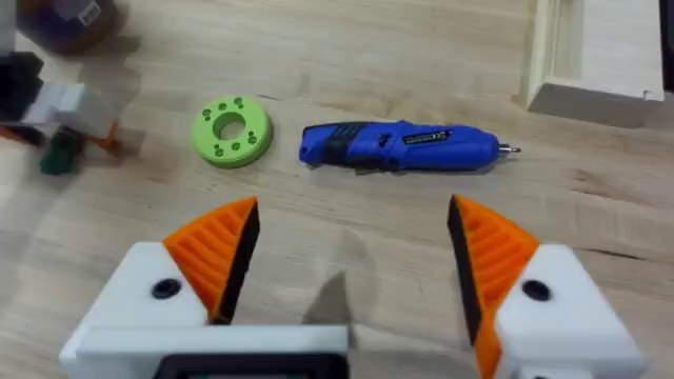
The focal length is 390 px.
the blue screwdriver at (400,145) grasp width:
2.0 inches
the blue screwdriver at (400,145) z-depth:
15.2 inches
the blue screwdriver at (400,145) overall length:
8.9 inches
